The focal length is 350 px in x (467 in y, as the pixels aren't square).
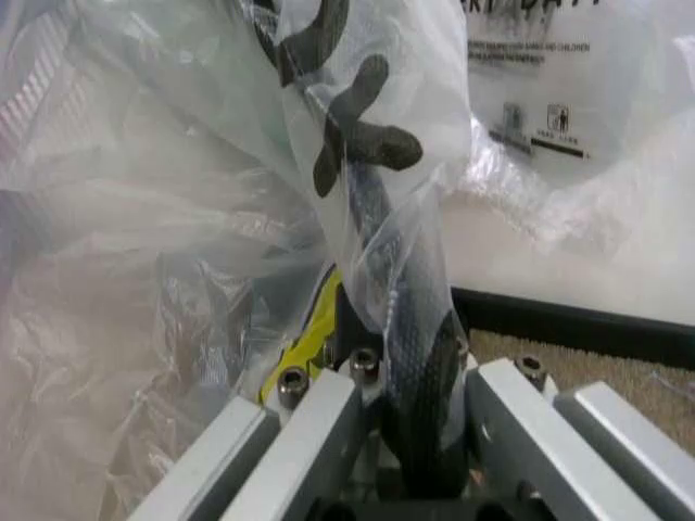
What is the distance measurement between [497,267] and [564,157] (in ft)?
0.595

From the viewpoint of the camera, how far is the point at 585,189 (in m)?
0.253

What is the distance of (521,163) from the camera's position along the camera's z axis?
0.294 m

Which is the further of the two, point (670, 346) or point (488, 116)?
point (670, 346)

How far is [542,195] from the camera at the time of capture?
0.284 m

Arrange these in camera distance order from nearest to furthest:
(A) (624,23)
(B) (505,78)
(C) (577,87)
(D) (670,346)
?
(A) (624,23)
(C) (577,87)
(B) (505,78)
(D) (670,346)

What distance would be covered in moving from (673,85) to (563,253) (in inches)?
8.61

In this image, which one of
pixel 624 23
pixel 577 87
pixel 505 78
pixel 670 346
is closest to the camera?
pixel 624 23

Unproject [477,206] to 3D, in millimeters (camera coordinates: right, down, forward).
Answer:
(150, -46, 397)

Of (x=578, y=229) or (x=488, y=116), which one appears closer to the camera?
(x=578, y=229)

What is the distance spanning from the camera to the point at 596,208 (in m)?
0.247

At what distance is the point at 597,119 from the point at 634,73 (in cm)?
3.0

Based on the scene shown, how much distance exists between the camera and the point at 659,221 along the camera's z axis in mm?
341

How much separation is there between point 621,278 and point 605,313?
4.0 centimetres

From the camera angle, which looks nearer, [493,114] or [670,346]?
[493,114]

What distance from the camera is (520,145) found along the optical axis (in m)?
0.291

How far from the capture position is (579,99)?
23.7cm

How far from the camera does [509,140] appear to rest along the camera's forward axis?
0.972ft

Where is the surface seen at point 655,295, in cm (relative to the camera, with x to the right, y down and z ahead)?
(33.9, 2.8, 38.0)

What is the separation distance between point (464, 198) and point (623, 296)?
197 millimetres

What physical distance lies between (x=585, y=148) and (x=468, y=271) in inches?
8.42

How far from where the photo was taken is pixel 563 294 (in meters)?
0.417

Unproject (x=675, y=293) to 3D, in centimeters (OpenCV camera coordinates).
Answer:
(35.3, 2.6, 37.2)
